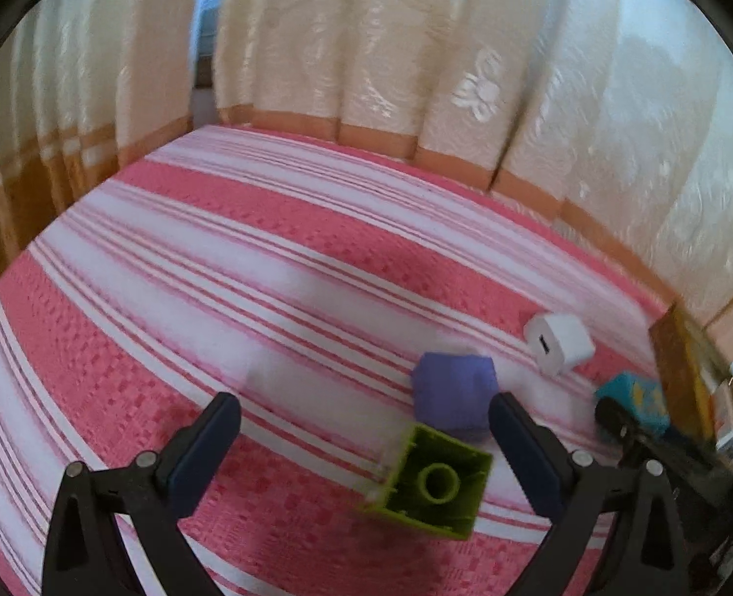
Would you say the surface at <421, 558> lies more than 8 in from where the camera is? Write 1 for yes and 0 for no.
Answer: 0
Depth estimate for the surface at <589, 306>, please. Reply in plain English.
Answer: The estimated depth of the surface at <589, 306> from the camera is 9.0 in.
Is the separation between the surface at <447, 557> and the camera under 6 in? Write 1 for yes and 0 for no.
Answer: 1
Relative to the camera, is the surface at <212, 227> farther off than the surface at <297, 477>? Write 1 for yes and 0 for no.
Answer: 1
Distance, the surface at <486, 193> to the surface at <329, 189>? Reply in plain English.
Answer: The estimated distance from the surface at <329, 189> to the surface at <486, 193> is 7.4 in.
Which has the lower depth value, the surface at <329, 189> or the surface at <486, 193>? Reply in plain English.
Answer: Between the surface at <329, 189> and the surface at <486, 193>, the one closer to the camera is the surface at <329, 189>.
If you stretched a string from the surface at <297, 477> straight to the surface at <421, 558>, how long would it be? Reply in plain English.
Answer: As the crow flies, the surface at <297, 477> to the surface at <421, 558> is 2.5 in.
